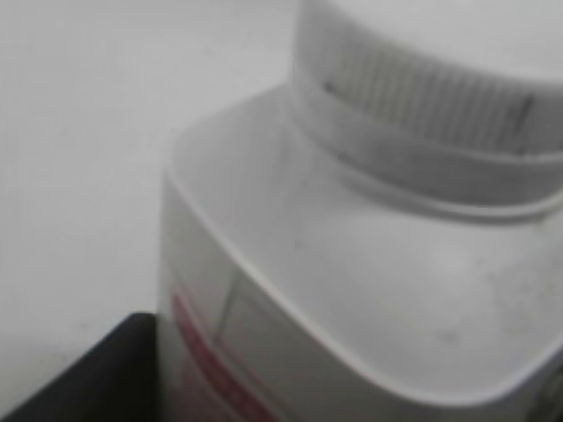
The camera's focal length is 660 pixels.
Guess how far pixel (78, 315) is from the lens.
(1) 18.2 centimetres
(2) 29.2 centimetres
(1) 18.2 centimetres
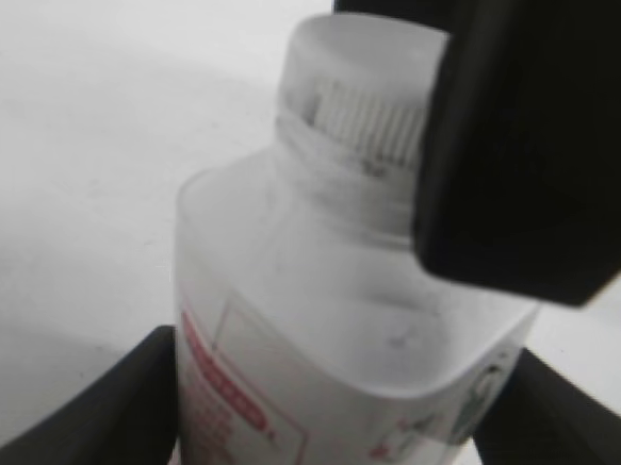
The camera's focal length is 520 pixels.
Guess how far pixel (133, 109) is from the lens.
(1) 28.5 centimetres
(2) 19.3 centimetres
(1) 28.5 centimetres
